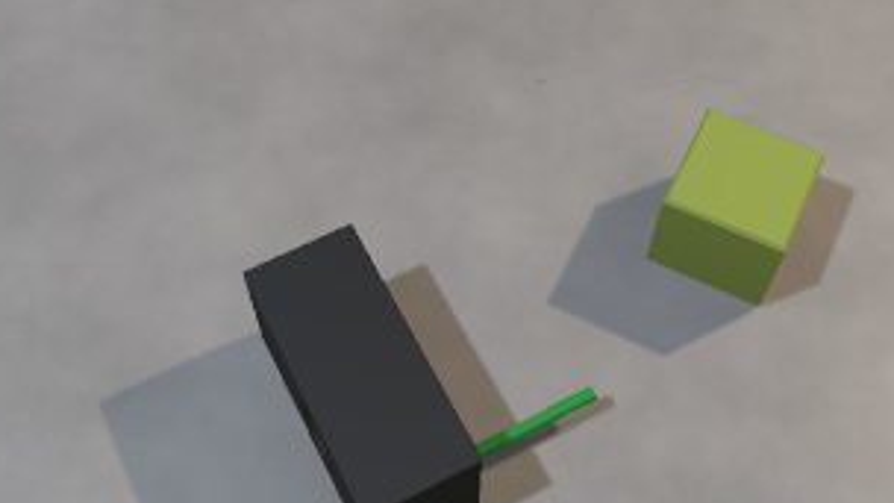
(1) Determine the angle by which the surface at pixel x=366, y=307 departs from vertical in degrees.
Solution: 90 deg
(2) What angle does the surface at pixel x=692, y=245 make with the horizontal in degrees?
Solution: 90 deg
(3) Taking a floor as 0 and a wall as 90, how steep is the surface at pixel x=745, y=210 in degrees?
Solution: 0 deg
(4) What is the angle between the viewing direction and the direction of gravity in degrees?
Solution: 28 deg
